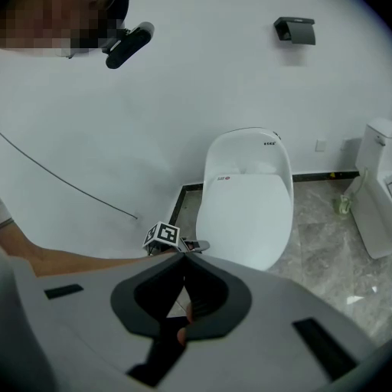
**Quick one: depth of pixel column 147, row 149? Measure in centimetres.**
80.7 cm

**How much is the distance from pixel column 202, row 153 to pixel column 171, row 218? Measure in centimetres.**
63.3 cm

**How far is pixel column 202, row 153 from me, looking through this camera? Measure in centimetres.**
88.3 cm

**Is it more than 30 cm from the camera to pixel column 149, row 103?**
Yes

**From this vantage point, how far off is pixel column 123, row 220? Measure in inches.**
24.1 in

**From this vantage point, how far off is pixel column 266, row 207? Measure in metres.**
0.408 m

